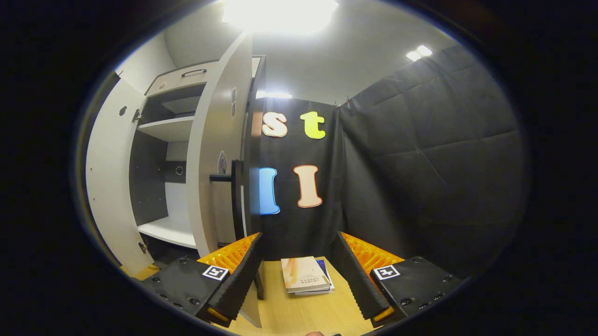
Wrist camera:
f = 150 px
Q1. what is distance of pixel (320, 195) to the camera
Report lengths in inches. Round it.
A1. approximately 38 inches

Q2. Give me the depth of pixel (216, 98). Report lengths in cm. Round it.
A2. approximately 14 centimetres

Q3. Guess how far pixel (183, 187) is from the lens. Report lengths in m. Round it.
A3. approximately 0.57 metres

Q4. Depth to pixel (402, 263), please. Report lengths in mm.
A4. approximately 60 millimetres

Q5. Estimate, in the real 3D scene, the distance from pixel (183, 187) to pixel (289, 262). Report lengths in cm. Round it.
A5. approximately 68 centimetres

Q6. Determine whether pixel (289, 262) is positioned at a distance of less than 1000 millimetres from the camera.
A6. yes

